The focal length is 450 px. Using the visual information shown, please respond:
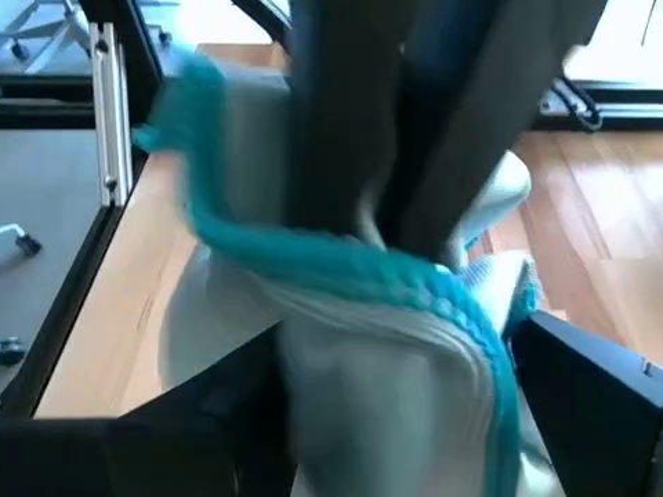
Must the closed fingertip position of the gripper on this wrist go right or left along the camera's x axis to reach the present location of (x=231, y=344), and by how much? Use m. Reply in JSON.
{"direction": "left", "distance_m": 0.042}

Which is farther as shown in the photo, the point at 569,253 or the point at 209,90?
the point at 569,253

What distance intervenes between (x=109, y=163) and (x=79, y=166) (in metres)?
1.508

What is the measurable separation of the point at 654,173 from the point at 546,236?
0.159 metres

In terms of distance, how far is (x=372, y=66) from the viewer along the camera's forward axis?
1.98 inches

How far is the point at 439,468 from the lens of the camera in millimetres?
74

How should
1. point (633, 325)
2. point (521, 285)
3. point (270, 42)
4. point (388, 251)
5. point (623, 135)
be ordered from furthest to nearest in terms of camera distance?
point (270, 42) > point (623, 135) > point (633, 325) > point (521, 285) > point (388, 251)

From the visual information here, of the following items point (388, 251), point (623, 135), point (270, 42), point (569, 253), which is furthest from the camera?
point (270, 42)

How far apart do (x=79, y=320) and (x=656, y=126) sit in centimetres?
58.1

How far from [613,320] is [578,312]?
0.027 m

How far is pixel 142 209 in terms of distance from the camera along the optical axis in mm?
412

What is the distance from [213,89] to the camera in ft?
0.213

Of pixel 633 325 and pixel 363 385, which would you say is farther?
pixel 633 325

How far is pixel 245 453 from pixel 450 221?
4.3 centimetres

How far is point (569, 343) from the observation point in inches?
3.05

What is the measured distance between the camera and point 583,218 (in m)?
0.379

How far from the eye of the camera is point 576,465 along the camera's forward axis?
0.074 m

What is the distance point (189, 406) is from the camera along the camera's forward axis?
63mm

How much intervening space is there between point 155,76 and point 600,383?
0.465 meters

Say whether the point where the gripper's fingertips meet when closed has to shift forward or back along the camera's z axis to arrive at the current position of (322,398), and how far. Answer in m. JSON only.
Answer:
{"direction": "back", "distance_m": 0.034}

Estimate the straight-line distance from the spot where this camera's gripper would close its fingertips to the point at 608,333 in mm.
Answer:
273

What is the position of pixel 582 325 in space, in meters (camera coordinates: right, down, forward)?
(0.186, 0.057, 0.312)

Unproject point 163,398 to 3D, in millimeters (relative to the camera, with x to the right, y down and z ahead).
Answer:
(-24, 21, 66)

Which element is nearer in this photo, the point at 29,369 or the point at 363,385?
the point at 363,385

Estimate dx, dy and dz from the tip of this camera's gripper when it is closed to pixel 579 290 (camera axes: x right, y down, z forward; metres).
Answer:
(0.173, 0.014, 0.225)

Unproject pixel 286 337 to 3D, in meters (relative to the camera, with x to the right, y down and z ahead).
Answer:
(-0.007, 0.015, 0.078)

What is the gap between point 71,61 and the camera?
196.6cm
